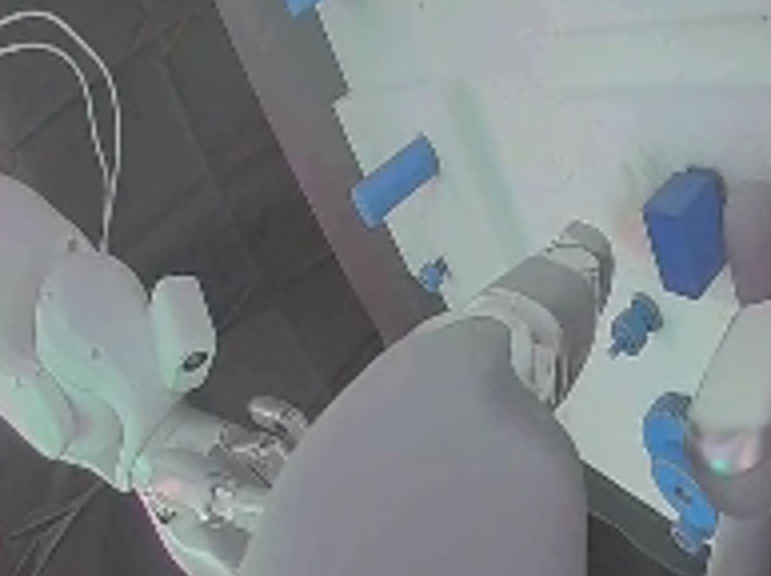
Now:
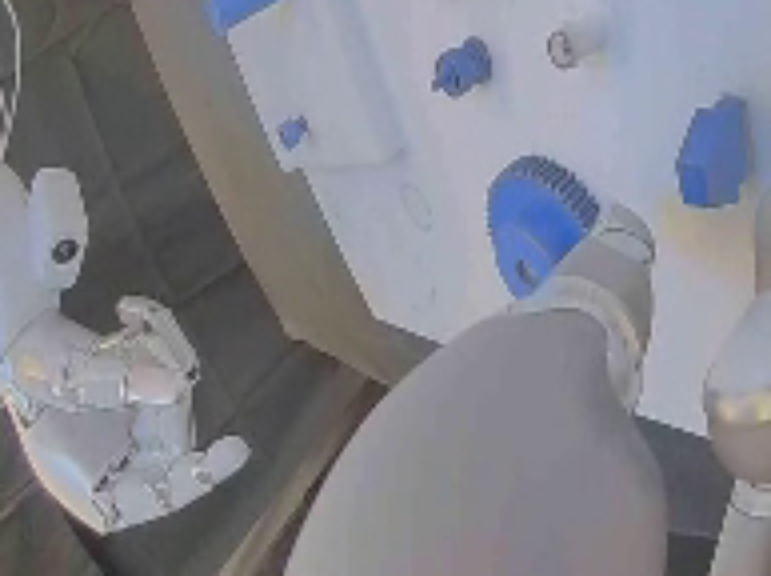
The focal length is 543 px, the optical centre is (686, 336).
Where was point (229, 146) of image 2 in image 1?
[340, 196]
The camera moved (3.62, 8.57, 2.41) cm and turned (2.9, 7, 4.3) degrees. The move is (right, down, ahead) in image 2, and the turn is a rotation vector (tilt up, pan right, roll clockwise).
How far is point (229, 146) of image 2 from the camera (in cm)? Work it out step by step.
In image 1: (340, 196)
Lens distortion: too large to triangulate
Depth by eye ≈ 39.7 cm
